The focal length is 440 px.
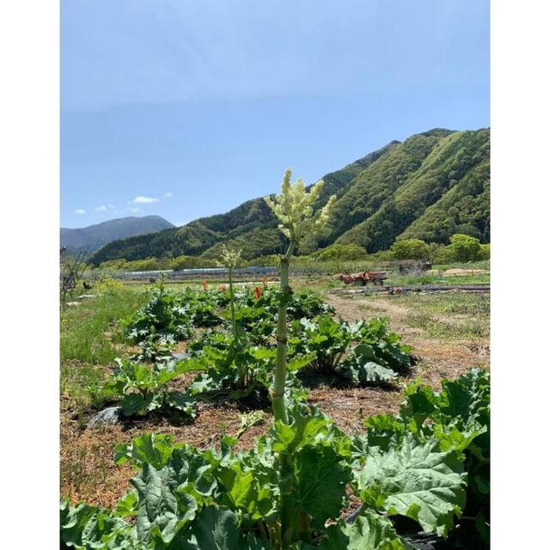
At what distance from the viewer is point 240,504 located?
167cm

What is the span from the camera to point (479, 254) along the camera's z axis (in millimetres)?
52406

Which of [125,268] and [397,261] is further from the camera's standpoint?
[125,268]

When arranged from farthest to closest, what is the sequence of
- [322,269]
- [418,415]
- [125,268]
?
[125,268]
[322,269]
[418,415]

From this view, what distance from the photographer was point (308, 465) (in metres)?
1.73

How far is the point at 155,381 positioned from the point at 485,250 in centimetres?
5482

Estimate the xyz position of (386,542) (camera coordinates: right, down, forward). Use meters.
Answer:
(0.36, 0.87, 1.42)

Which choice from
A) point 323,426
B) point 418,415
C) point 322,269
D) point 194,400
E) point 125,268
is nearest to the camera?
point 323,426

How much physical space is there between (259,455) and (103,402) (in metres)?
3.36

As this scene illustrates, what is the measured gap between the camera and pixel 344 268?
44625mm

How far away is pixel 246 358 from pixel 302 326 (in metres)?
2.74

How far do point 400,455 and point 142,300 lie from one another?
14852 mm

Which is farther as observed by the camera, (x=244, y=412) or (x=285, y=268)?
(x=244, y=412)

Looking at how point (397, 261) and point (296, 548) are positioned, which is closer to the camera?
point (296, 548)

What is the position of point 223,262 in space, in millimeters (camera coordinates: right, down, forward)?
(-569, -139, 4848)

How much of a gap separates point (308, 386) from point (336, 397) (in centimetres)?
51

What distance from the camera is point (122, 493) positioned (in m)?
2.96

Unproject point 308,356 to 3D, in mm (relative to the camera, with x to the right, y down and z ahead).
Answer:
(309, 759, 4070)

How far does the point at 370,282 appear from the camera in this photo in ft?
93.1

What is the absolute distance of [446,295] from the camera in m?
18.1

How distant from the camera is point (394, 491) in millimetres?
1647

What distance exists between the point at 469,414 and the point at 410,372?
3.94 meters

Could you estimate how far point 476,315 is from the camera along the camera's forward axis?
1153cm
